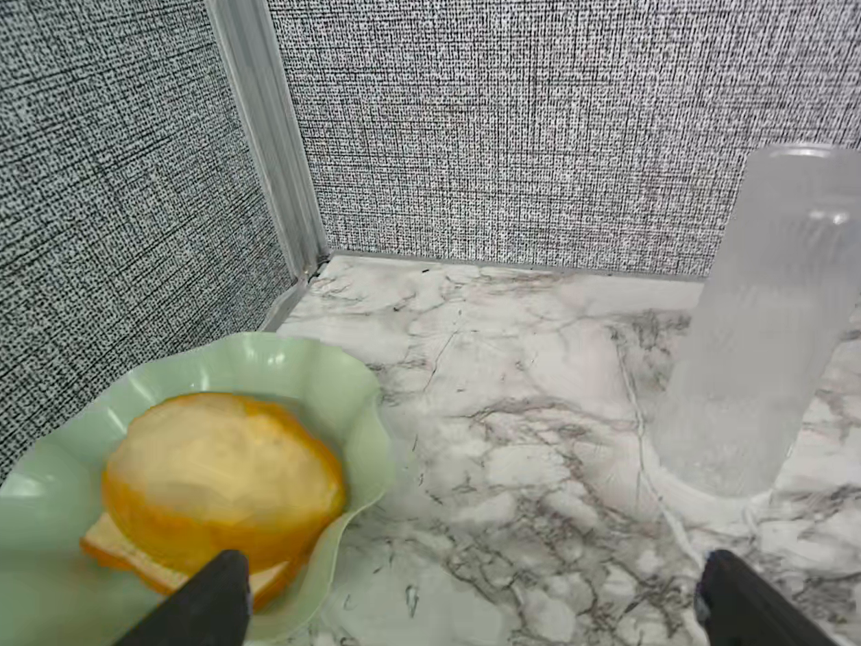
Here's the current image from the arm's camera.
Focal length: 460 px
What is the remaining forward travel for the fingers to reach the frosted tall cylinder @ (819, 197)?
14.4 centimetres.

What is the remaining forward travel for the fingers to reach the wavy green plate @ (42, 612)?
7.9 centimetres.

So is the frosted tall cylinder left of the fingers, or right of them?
Right, I think.

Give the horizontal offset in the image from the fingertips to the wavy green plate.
Close to 21.2 centimetres left.

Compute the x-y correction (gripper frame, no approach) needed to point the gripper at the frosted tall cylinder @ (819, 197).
The gripper should go 15.9 centimetres right and 3.7 centimetres up.

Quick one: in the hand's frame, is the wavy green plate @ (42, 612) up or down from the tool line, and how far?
For the arm to point straight at the wavy green plate @ (42, 612), its up/down shift in the gripper's own frame is 14.2 centimetres down.

